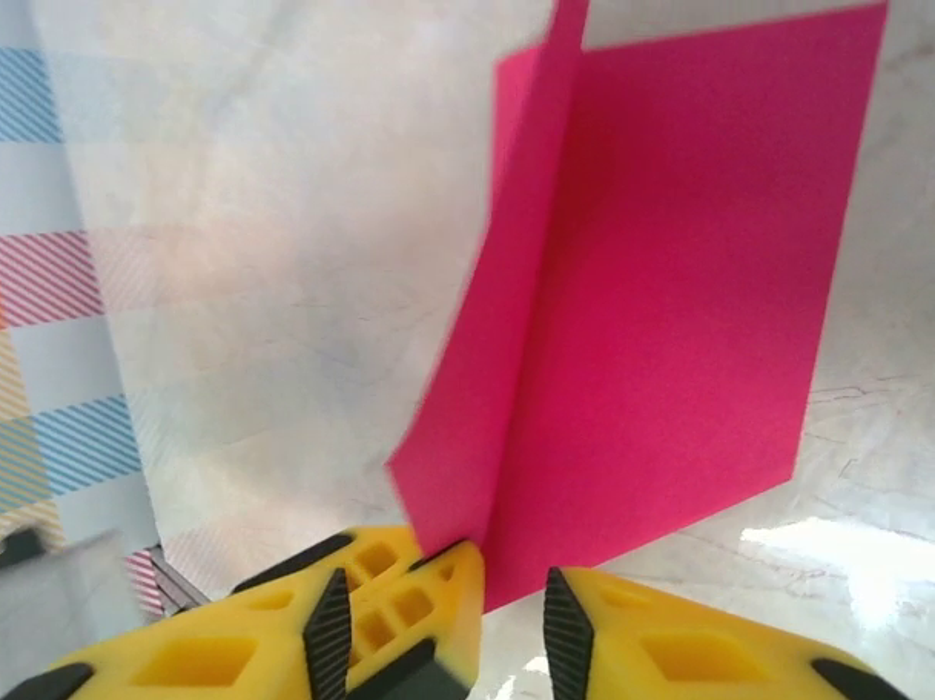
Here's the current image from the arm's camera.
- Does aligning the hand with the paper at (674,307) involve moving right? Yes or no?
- Yes.
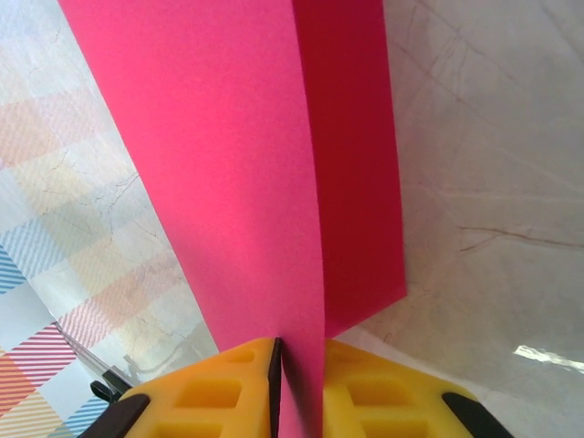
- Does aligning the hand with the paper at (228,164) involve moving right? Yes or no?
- No.
